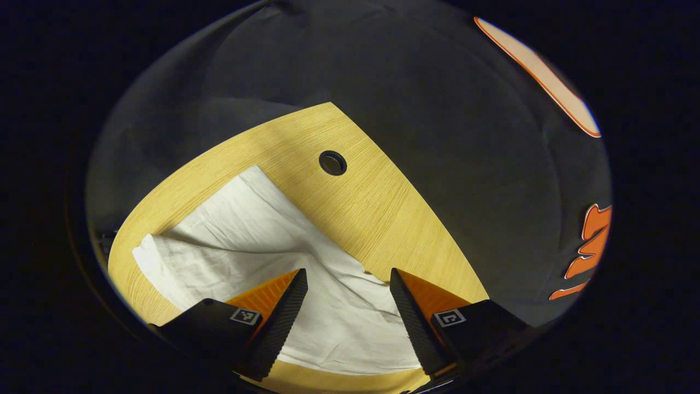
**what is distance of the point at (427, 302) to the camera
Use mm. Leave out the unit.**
84

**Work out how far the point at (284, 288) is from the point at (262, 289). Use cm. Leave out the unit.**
1.7

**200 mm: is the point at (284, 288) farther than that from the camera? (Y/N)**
N

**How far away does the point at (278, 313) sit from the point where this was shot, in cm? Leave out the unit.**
7.3

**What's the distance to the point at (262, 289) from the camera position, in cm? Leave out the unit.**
9.9

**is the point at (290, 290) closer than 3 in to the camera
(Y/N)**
N

